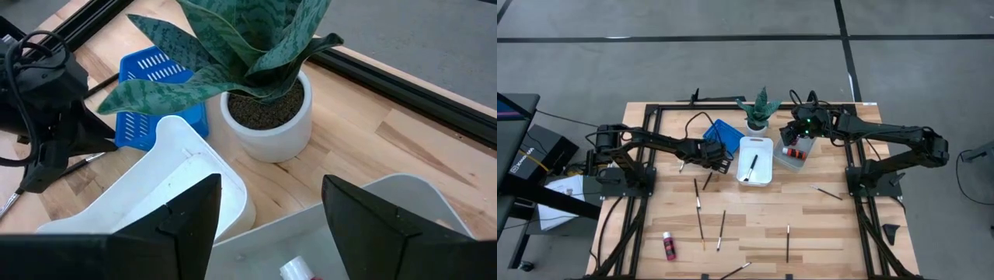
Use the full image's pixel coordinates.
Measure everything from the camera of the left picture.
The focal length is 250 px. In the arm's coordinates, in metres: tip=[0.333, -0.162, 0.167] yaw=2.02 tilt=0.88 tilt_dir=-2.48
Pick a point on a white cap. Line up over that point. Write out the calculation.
White cap: at (299, 267)
Going straight down, the gripper lands at: (300, 237)
Error right in the image ≈ -0.001 m
Error up in the image ≈ -0.028 m
Image right, in the arm's axes = (cos(yaw), sin(yaw)) = (cos(2.02), sin(2.02)) = (-0.434, 0.901)
Image up, in the arm's axes = (-sin(yaw), cos(yaw)) = (-0.901, -0.434)
Move = error right × image right + error up × image up = -0.001 × (-0.434, 0.901) + (-0.028) × (-0.901, -0.434) = (0.026, 0.011) m
Target = tip + move = (0.333, -0.162) + (0.026, 0.011) = (0.359, -0.151) m
Length of the move = √(0.026² + 0.011²) = 0.028 m
Already lined up (within 0.02 m)? 0.028 ≥ 0.02, so no
